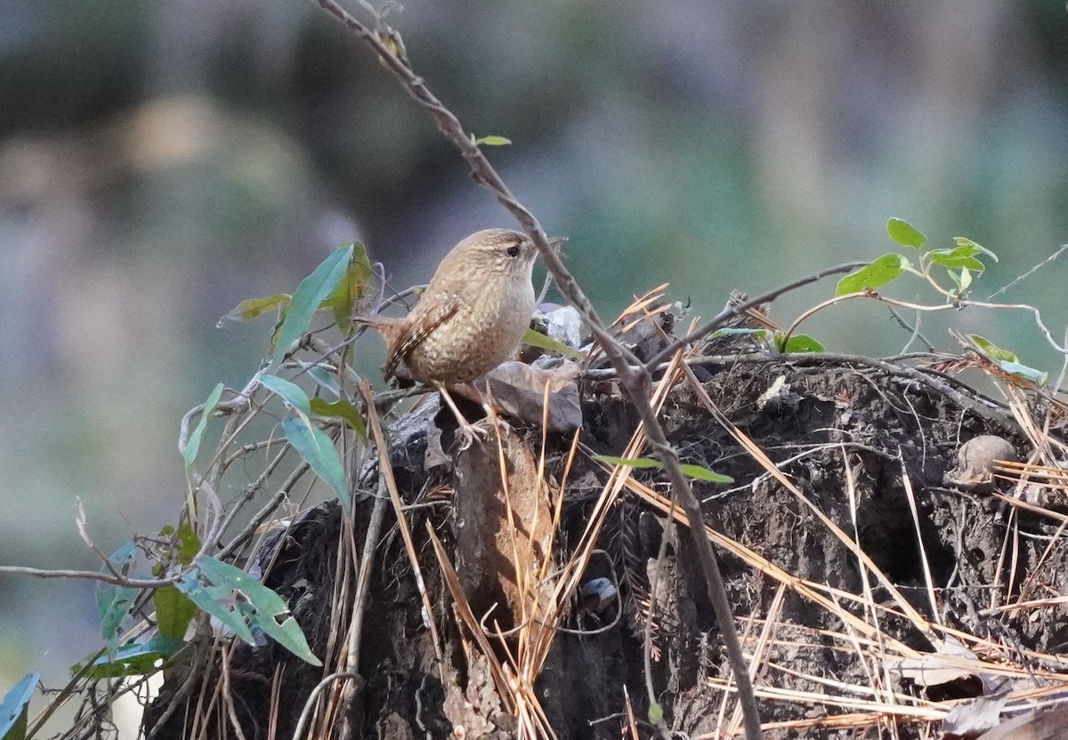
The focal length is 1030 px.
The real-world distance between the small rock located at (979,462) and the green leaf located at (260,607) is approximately 28.1 cm.
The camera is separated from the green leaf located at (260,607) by 34.9 cm.
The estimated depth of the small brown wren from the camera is 44.9 cm.
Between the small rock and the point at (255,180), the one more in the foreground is the small rock.
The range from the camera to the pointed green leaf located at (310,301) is 38.6 cm.
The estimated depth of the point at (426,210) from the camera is 60.5 cm.
